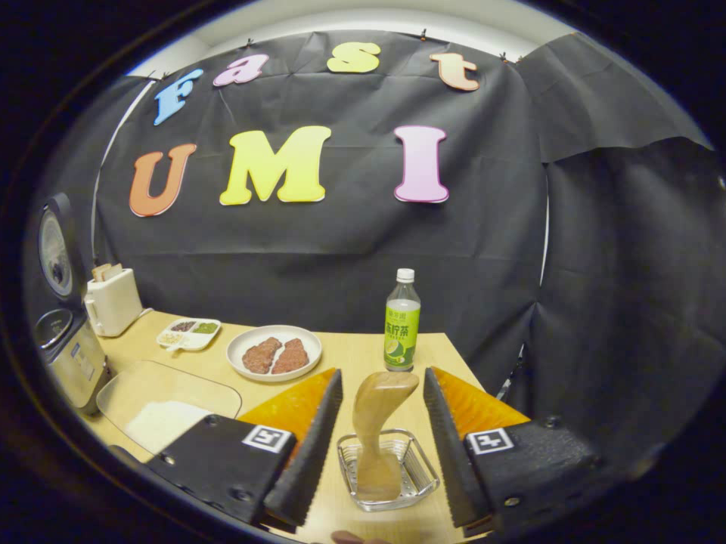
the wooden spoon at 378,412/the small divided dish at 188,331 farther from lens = The small divided dish
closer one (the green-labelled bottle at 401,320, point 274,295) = The green-labelled bottle at 401,320
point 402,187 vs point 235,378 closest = Point 235,378
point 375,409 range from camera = 4.3 inches
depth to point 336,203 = 27.9 inches
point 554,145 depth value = 21.3 inches
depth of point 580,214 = 20.1 inches
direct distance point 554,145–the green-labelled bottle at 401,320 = 34.1 inches
